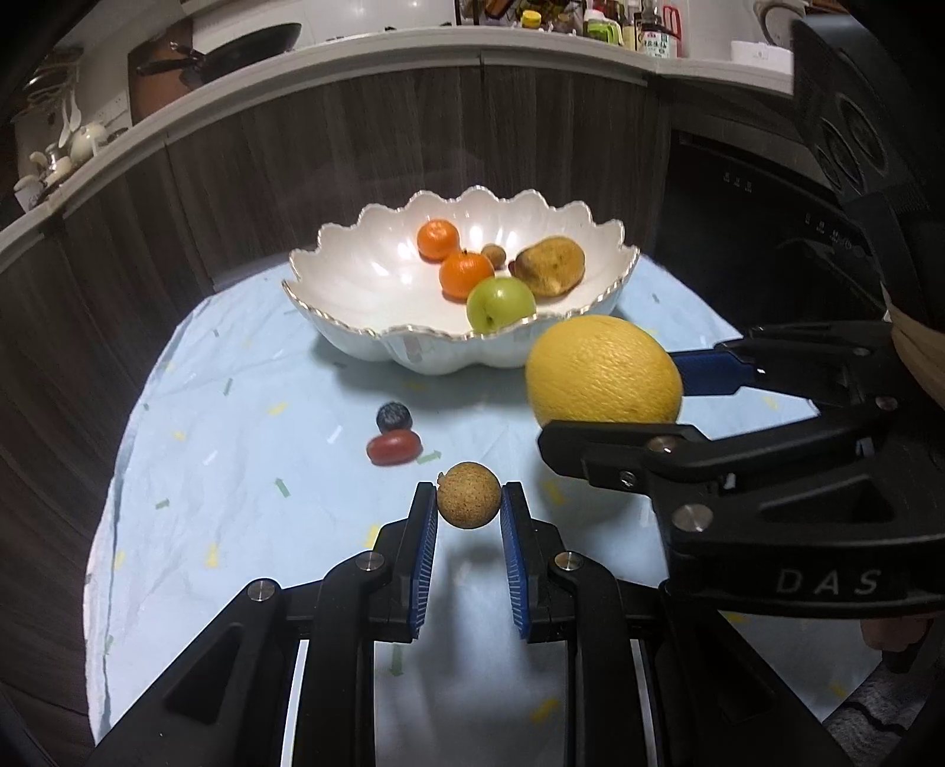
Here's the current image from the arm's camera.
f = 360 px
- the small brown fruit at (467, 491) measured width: 21 mm
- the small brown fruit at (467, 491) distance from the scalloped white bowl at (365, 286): 273 mm
